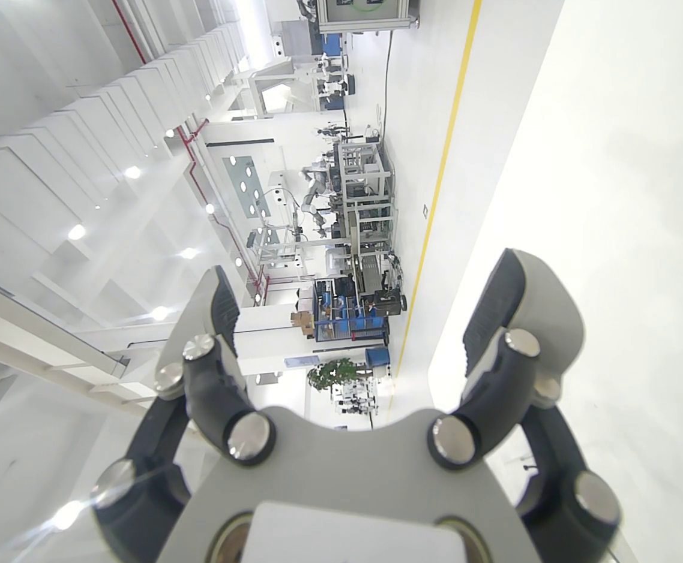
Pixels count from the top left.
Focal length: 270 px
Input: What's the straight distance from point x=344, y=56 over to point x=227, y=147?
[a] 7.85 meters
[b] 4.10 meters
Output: b
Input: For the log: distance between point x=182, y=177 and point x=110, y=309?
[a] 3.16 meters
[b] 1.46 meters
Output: a
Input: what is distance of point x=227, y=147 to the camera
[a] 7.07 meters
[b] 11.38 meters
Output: a
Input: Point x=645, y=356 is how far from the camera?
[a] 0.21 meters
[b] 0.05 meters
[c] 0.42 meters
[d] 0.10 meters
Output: a
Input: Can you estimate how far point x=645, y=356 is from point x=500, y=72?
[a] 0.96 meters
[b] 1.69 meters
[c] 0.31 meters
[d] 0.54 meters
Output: b
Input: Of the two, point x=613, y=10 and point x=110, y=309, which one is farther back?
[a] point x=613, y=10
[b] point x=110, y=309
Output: b
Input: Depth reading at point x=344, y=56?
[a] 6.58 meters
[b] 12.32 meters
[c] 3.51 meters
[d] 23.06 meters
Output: a
